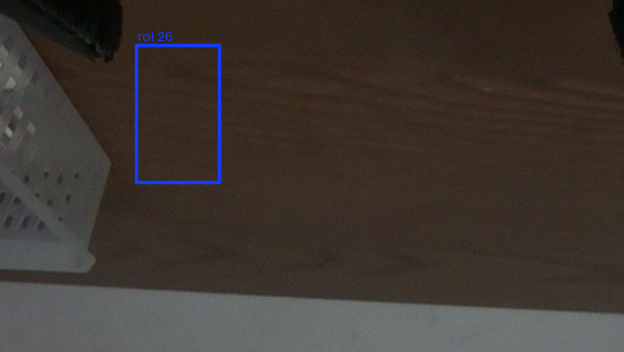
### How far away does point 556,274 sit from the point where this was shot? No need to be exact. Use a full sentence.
Point 556,274 has a depth from the camera of 0.50 m.

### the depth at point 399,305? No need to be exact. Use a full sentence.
From the lens, point 399,305 is about 0.58 m away.

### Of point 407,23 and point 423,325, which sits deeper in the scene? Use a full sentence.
Checking point 407,23 against point 423,325, the farther from the camera turns out to be point 423,325.

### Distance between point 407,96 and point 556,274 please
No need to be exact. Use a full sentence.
The actual distance between point 407,96 and point 556,274 is close to 0.29 m.

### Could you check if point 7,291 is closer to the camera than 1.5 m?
yep

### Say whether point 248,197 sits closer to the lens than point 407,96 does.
nope

